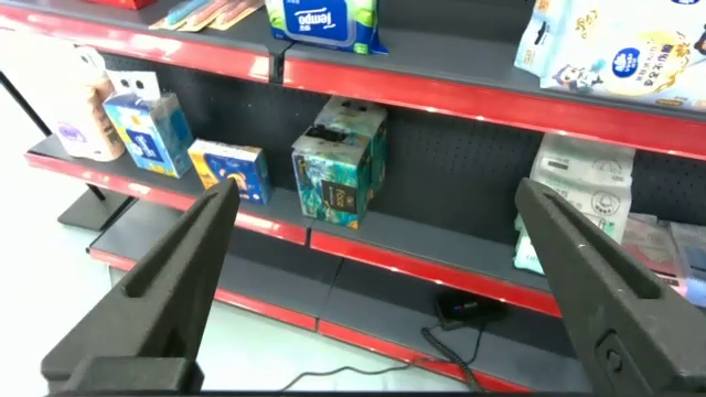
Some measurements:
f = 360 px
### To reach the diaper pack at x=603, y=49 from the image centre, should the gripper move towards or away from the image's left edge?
away from

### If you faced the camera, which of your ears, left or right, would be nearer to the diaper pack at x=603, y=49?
left

